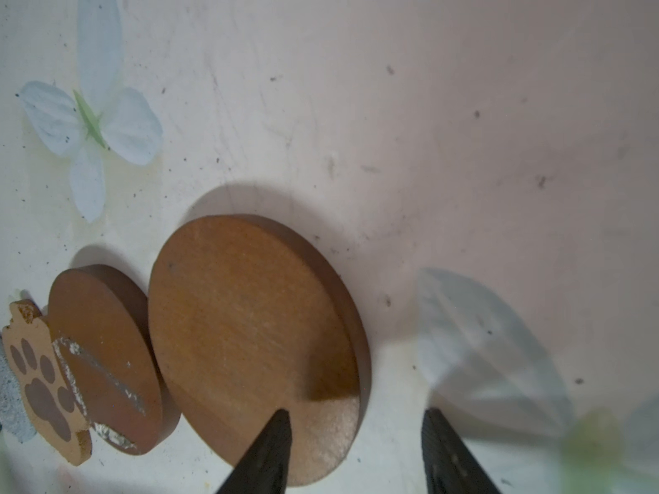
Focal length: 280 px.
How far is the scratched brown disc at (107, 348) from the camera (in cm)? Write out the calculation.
Physical span: about 10.7 cm
Endpoints: (84, 267), (138, 454)
Span in the image = sqrt((138 - 84)^2 + (454 - 267)^2) = 195 px
Distance = focal length * physical span / span in the image = 280 * 10.7 / 195 = 15.4 cm
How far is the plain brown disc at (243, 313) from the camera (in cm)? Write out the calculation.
Physical span: about 10.5 cm
Endpoints: (190, 222), (333, 469)
Span in the image = sqrt((333 - 190)^2 + (469 - 222)^2) = 285 px
Distance = focal length * physical span / span in the image = 280 * 10.5 / 285 = 10.3 cm
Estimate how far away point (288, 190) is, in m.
0.10
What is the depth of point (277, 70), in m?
0.09
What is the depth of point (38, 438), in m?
0.27
